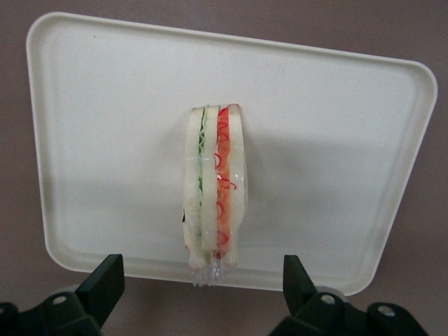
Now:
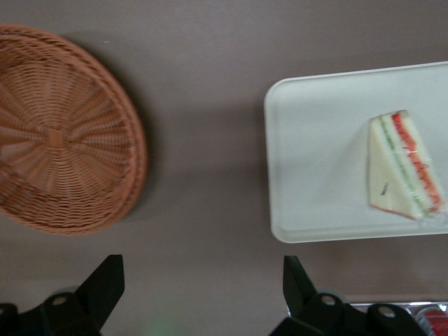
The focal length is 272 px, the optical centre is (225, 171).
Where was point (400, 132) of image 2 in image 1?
[220, 133]
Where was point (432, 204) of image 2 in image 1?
[217, 245]
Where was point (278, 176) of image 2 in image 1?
[59, 167]
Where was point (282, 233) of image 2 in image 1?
[67, 254]
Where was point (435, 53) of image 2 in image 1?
[281, 32]
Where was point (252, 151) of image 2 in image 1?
[18, 121]
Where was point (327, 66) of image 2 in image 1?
[131, 12]
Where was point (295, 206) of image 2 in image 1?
[85, 218]
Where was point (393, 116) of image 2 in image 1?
[221, 110]
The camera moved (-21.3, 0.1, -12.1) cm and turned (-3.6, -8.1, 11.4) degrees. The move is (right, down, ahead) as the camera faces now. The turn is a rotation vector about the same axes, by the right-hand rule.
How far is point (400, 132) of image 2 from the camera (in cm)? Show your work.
In image 1: (220, 133)
Lens distortion: small
With the camera's turn undone = (220, 133) rotated by (3.6, 8.1, -11.4) degrees = (249, 113)
Shift in x = 249 − 400 = -151 px
Pixels from centre = 249 − 225 = 24 px
Depth = (focal length × move right − pixels from centre × move ahead) ÷ shift = (272 × (-21.3) − 24 × (-12.1)) ÷ (-151) = (-5793.6 − (-290.4)) ÷ (-151) = -5503.2 ÷ (-151) = 36.4 cm
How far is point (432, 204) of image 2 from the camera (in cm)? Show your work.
In image 1: (217, 245)
Lens distortion: small
With the camera's turn undone = (217, 245) rotated by (3.6, 8.1, -11.4) degrees = (268, 224)
Shift in x = 268 − 432 = -164 px
Pixels from centre = 268 − 225 = 43 px
Depth = (focal length × move right − pixels from centre × move ahead) ÷ shift = (272 × (-21.3) − 43 × (-12.1)) ÷ (-164) = (-5793.6 − (-520.3)) ÷ (-164) = -5273.3 ÷ (-164) = 32.2 cm
